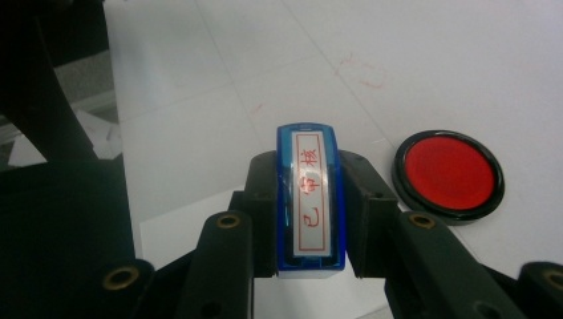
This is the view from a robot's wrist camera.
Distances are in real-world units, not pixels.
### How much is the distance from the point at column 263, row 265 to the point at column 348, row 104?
Estimated: 19.5 centimetres.

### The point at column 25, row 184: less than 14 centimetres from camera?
no

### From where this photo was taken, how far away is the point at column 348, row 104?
The point at column 348, row 104 sits about 24.6 centimetres away.

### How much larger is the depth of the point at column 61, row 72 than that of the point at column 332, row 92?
It's 102.7 centimetres deeper.

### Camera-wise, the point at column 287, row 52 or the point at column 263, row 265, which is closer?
The point at column 263, row 265, I think.

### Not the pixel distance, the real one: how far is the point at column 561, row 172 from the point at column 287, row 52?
It comes to 23.7 centimetres.

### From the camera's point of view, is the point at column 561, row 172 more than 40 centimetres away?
no

